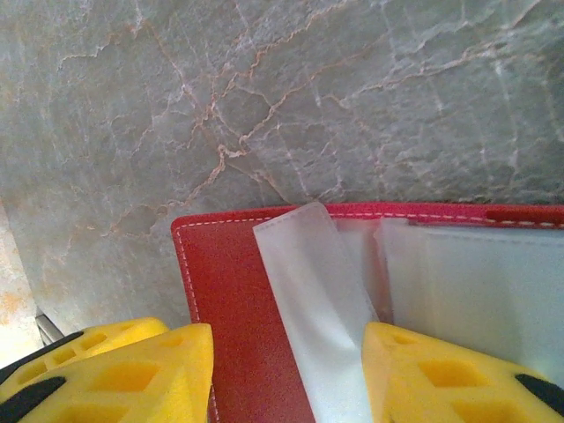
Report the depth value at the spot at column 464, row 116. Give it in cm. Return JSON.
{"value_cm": 7.1}

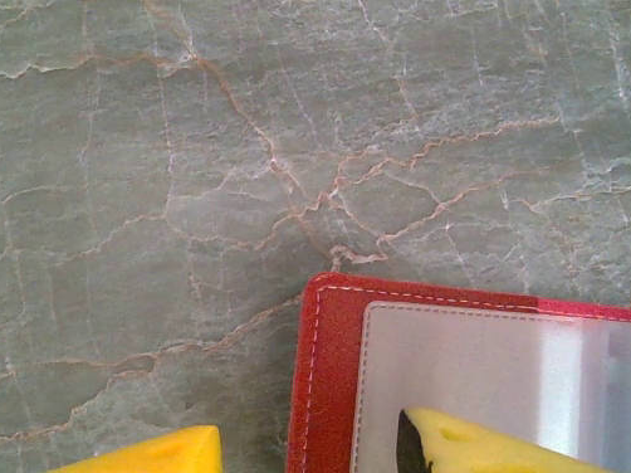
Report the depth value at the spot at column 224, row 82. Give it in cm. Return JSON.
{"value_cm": 13.1}

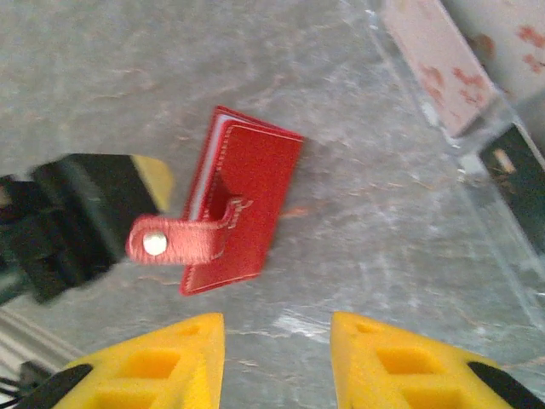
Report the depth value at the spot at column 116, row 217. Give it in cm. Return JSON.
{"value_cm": 17.2}

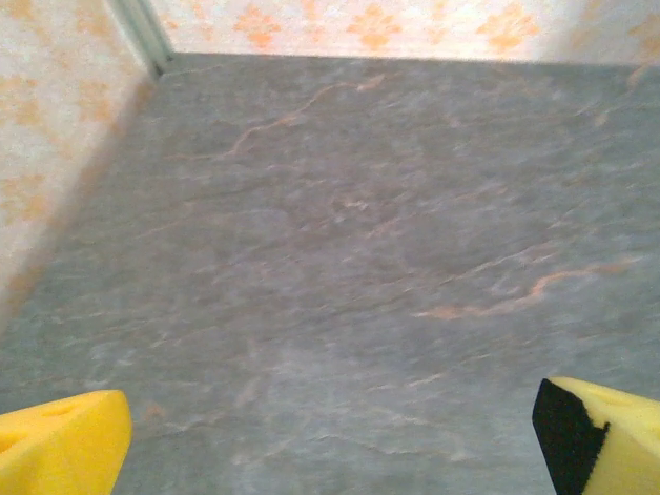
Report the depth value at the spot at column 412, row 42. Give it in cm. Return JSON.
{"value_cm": 47.3}

